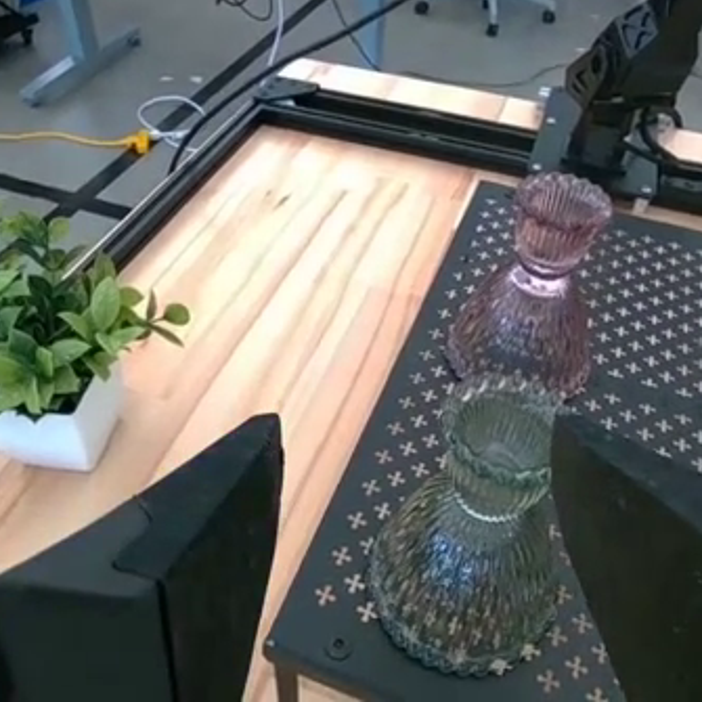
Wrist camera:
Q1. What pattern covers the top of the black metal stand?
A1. Small cross-shaped cutouts

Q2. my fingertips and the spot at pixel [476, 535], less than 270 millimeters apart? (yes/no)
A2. yes

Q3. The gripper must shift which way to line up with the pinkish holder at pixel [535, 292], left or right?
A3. right

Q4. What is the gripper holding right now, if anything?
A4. The gripper isn't holding anything; its jaws are open.

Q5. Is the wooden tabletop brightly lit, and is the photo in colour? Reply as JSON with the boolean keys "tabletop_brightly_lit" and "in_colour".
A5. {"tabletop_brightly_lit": true, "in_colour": true}

